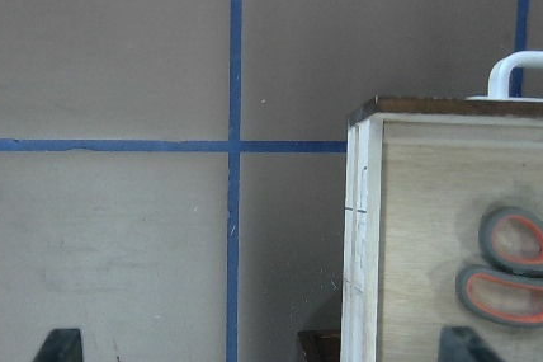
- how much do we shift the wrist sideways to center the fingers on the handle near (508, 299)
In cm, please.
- Looks like 17.9 cm right.
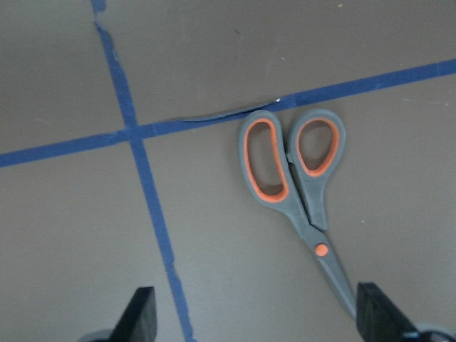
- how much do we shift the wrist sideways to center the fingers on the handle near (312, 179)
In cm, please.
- Looks like 5.0 cm right.
